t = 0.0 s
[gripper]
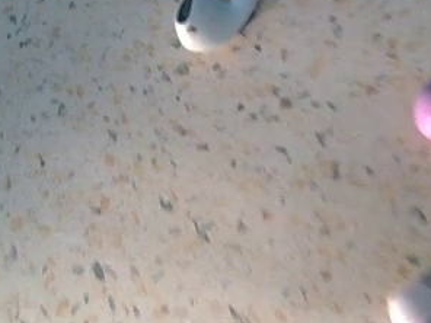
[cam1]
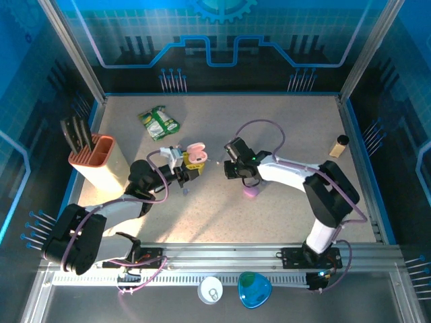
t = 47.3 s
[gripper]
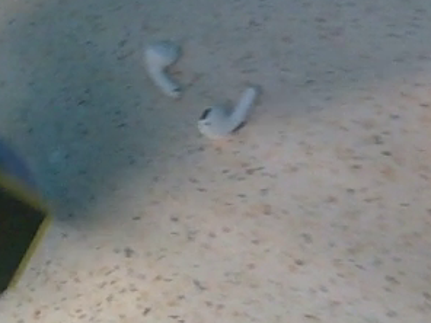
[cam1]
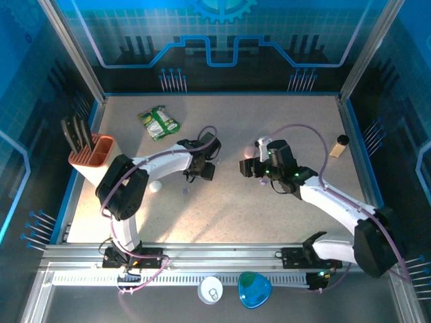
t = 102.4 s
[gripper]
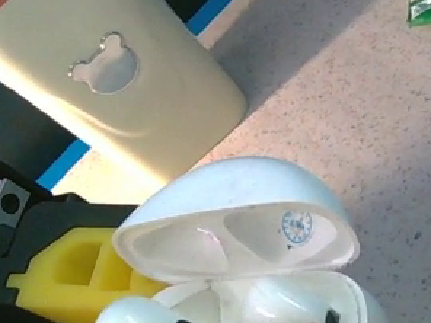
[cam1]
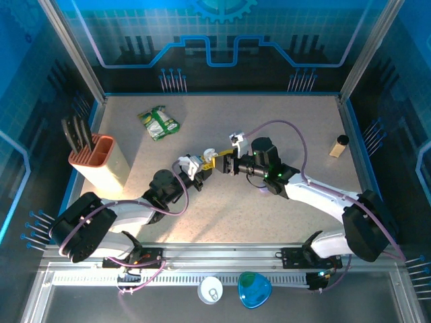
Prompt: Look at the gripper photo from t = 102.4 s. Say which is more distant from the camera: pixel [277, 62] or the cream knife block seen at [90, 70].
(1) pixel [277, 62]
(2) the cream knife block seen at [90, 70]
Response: (1) pixel [277, 62]

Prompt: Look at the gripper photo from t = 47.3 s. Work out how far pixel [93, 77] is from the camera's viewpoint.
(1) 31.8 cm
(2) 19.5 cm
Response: (1) 31.8 cm

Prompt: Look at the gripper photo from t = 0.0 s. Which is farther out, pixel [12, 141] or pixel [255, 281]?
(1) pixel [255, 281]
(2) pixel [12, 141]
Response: (2) pixel [12, 141]

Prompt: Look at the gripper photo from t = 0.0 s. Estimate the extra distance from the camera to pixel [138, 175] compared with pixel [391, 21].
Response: 2.2 cm.

